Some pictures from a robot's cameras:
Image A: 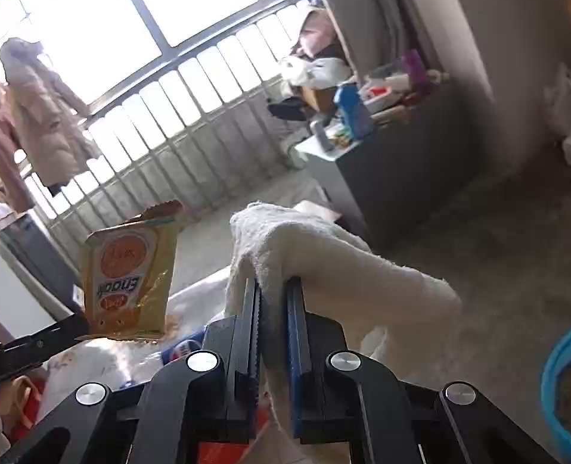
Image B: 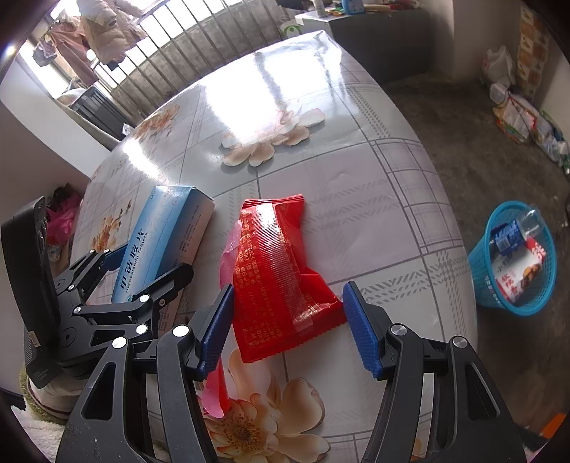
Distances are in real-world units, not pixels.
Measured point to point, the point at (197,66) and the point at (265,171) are 228 cm apart.
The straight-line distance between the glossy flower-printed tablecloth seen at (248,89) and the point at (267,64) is 8 cm.
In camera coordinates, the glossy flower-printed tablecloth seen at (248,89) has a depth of 27 cm.
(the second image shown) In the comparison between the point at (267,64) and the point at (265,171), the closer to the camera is the point at (265,171).
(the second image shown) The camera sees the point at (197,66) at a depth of 153 cm.
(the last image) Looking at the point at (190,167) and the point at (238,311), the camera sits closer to the point at (238,311).
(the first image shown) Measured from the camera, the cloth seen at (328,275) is 13 cm away.
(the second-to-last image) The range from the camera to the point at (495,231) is 106 cm.
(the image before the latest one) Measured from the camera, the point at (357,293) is 13 cm away.
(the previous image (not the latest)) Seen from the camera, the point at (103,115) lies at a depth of 213 cm.
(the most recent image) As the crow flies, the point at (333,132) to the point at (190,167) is 18 cm.
